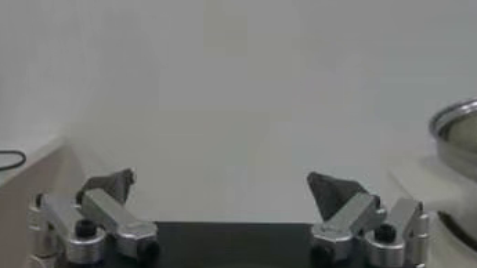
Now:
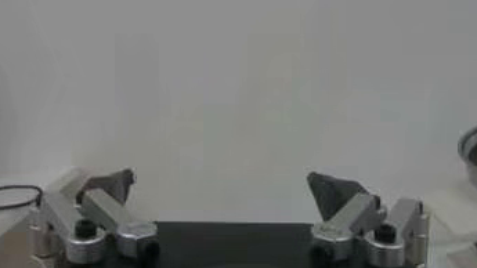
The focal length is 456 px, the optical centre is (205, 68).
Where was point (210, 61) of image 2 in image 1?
[197, 36]
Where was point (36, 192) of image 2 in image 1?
[20, 157]
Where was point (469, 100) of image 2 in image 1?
[449, 83]
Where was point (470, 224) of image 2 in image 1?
[434, 195]
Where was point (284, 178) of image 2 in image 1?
[265, 154]
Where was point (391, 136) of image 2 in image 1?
[372, 115]
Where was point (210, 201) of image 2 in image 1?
[192, 173]
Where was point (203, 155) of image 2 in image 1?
[187, 128]
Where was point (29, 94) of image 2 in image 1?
[16, 62]
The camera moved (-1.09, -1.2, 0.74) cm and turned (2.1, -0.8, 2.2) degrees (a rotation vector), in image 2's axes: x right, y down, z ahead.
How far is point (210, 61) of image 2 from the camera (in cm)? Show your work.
In image 1: (197, 36)
Lens distortion: small
With the camera's turn undone = (197, 36) rotated by (-2.1, 0.8, -2.2) degrees = (202, 53)
Disparity in x = 202 − 210 = -8 px, too small to triangulate
Depth ≈ 67.8 cm
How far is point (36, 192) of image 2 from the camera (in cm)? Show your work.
In image 1: (20, 157)
Lens distortion: small
With the camera's turn undone = (20, 157) rotated by (-2.1, 0.8, -2.2) degrees = (30, 181)
Disparity in y = 181 − 192 = -11 px
Pixels from centre = 181 − 68 = 113 px
Depth = (focal length × move down − pixels from centre × move ahead) / disparity = (456 × (-1.2) − 113 × 0.74) / (-11) = (-547.2 − 83.62) / (-11) = -630.82 / (-11) = 57.3 cm
